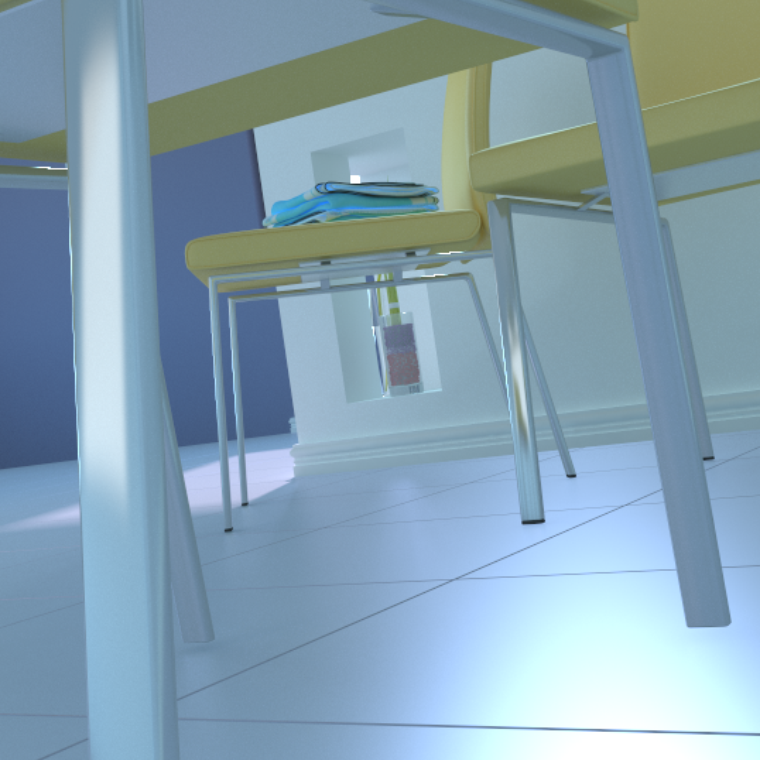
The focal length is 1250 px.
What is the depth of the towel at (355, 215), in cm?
180.6
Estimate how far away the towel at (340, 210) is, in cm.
180.9
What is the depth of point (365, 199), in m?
1.792
